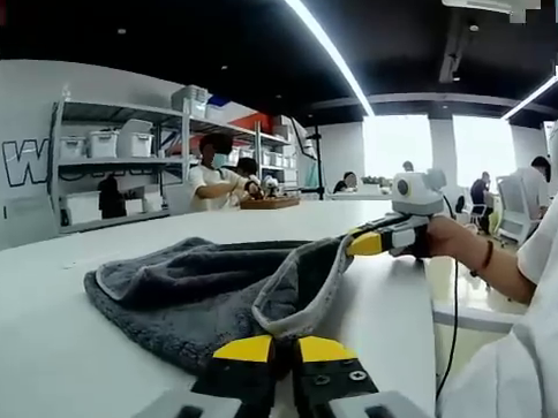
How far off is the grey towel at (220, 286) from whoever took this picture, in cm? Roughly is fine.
23
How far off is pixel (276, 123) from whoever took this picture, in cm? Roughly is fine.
518
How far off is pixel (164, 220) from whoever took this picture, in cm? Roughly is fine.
111
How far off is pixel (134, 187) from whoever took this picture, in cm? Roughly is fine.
264
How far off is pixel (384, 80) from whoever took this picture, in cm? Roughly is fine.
390
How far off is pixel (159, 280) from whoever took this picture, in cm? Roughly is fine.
21
